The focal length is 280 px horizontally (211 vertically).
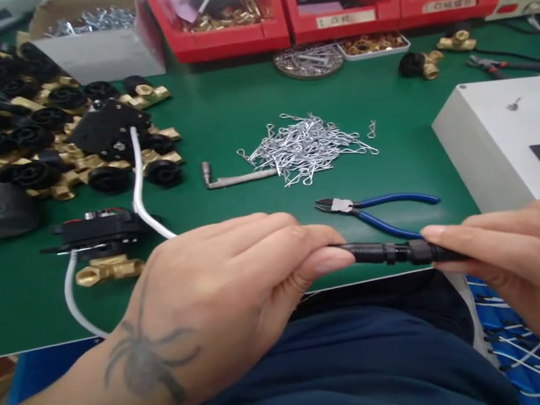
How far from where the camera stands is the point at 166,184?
0.322 meters

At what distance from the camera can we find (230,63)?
441 mm

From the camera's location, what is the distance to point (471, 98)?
0.781 feet

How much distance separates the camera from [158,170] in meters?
0.310

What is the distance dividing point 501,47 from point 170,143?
0.529 metres

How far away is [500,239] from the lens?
0.092 metres

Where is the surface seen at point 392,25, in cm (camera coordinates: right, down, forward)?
(17.6, -33.9, 36.9)

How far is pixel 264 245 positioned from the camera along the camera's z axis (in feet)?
0.369

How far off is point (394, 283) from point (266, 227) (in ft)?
0.943

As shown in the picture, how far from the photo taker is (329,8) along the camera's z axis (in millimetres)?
436

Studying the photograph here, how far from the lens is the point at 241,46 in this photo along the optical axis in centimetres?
37.9

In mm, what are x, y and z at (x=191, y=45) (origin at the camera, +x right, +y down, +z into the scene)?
(-100, -272, 373)

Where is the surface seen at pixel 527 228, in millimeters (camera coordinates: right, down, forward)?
(95, 13, 91)

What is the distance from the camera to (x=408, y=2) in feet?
1.144
